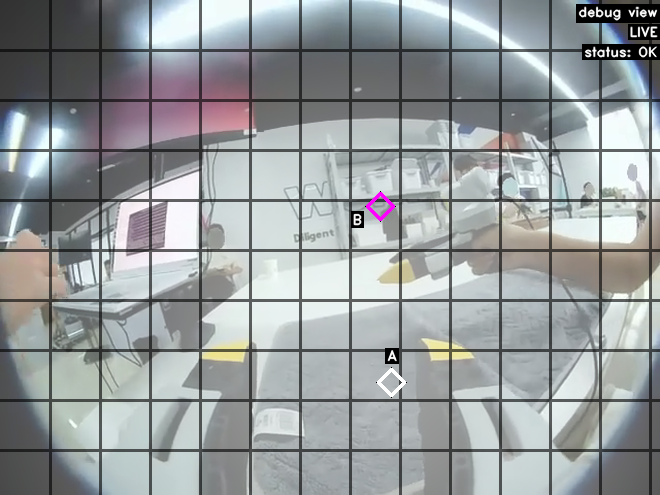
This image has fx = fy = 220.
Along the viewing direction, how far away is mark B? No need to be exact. 297 cm
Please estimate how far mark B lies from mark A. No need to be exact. 294 cm
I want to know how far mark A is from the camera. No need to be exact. 18 cm
